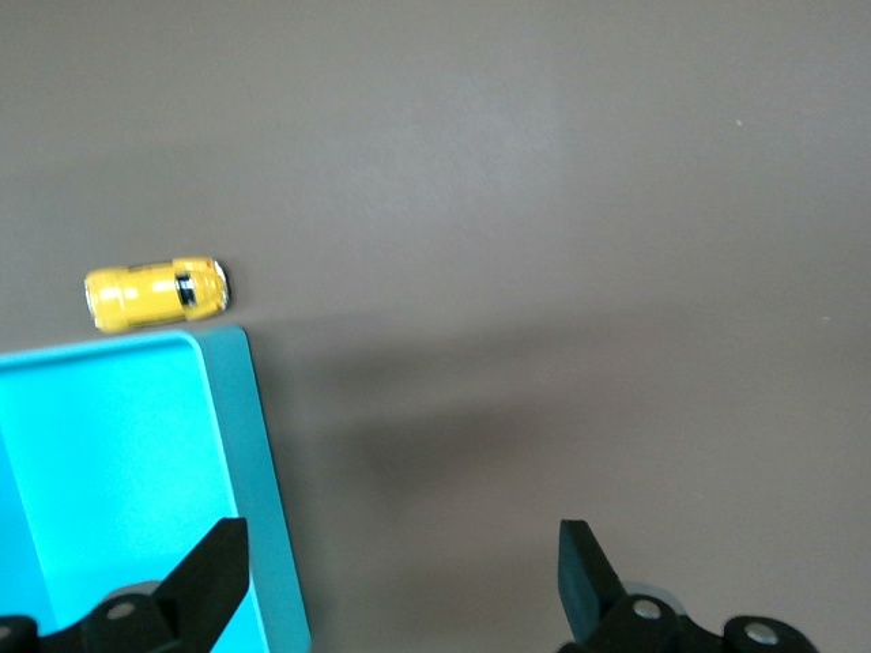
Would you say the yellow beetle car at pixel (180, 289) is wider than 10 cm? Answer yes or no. no
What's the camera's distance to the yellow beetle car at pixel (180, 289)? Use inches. 15.7 in
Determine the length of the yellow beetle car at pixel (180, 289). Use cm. 10.4 cm
